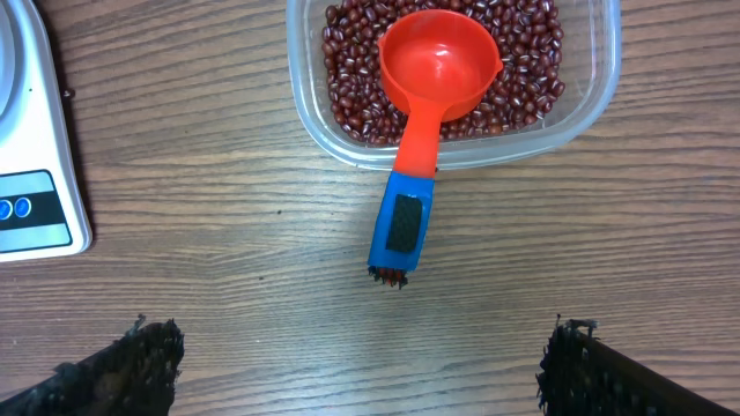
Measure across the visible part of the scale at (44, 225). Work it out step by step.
Physical span ≈ 15.7 cm
Edge pixels: (45, 31), (45, 257)
Span in the image = 257 - 31 = 226 px
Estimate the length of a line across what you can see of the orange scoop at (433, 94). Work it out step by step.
Physical span ≈ 5.5 cm
Edge pixels: (381, 61), (464, 114)
Span in the image = sqrt((464 - 381)^2 + (114 - 61)^2) = 98 px
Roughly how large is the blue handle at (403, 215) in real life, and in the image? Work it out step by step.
Physical span ≈ 4.3 cm
Edge pixels: (392, 267), (412, 177)
Span in the image = sqrt((412 - 392)^2 + (267 - 177)^2) = 92 px
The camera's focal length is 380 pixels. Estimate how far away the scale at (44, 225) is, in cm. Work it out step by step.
Depth = focal length * physical span / span in the image = 380 * 15.7 / 226 = 26.4 cm
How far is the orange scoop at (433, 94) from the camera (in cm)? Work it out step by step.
Depth = focal length * physical span / span in the image = 380 * 5.5 / 98 = 21.3 cm
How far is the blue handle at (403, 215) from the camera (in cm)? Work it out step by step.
Depth = focal length * physical span / span in the image = 380 * 4.3 / 92 = 17.8 cm
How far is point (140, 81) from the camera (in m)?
0.266
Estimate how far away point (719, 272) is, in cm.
25.5
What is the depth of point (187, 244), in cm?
27.7
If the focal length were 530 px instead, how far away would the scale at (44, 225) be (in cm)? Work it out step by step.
Depth = focal length * physical span / span in the image = 530 * 15.7 / 226 = 36.8 cm
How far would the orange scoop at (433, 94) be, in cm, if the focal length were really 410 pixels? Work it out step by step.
Depth = focal length * physical span / span in the image = 410 * 5.5 / 98 = 23.0 cm
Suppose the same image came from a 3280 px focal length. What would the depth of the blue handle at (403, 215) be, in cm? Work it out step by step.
Depth = focal length * physical span / span in the image = 3280 * 4.3 / 92 = 153.3 cm
